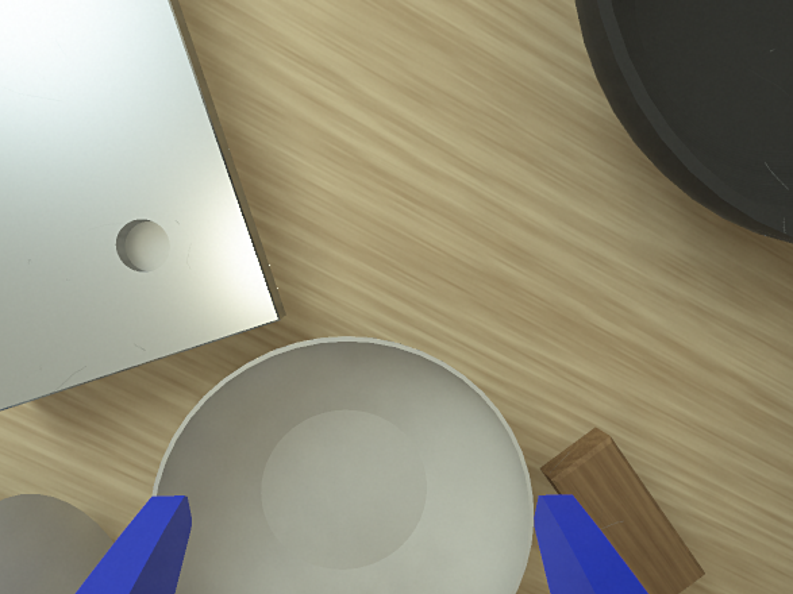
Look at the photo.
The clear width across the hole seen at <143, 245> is 0.014 m.
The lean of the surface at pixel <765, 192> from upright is 54°.
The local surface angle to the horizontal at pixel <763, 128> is 0°.
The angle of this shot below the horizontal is 83°.
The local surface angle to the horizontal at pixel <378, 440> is 0°.
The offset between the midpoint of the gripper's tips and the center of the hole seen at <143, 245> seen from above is 0.078 m.
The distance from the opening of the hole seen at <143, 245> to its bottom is 0.006 m.
